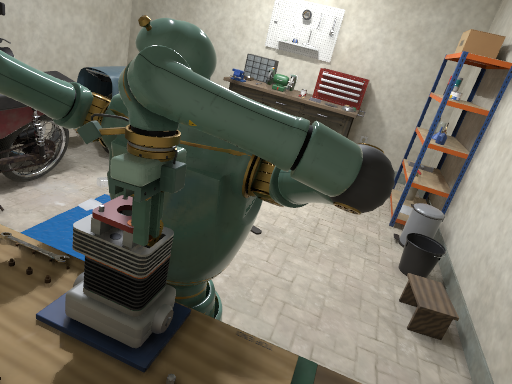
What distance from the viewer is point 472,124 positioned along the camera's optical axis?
3442mm

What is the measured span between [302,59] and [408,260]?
3.121 metres

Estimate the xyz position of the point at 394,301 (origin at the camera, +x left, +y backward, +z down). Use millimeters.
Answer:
(-901, -2367, 712)

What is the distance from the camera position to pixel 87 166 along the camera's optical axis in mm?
3148

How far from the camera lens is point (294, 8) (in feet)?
15.059

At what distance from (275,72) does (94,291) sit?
464.2 centimetres

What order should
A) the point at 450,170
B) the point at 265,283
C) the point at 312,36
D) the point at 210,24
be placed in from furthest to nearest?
1. the point at 210,24
2. the point at 312,36
3. the point at 450,170
4. the point at 265,283

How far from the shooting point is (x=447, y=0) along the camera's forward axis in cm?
409.2

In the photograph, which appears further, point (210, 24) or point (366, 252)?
point (210, 24)

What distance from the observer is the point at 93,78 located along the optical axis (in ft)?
10.295

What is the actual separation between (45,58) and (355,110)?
3.666m

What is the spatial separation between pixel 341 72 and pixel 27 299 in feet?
15.062

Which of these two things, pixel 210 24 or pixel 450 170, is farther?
pixel 210 24

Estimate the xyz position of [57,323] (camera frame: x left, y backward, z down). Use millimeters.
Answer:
(343, -629, 227)

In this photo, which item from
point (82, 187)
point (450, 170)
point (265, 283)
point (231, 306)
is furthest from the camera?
point (450, 170)

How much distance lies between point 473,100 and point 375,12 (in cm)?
158.6

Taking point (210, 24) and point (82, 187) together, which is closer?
point (82, 187)

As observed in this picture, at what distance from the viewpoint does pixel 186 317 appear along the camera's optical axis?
0.717 m

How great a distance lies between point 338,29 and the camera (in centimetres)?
450.8

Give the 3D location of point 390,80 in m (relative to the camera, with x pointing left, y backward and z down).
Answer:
(-1.672, -4.524, -1.386)

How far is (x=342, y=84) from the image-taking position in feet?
14.384

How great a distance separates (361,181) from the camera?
45.0 cm

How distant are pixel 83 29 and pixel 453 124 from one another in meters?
4.639
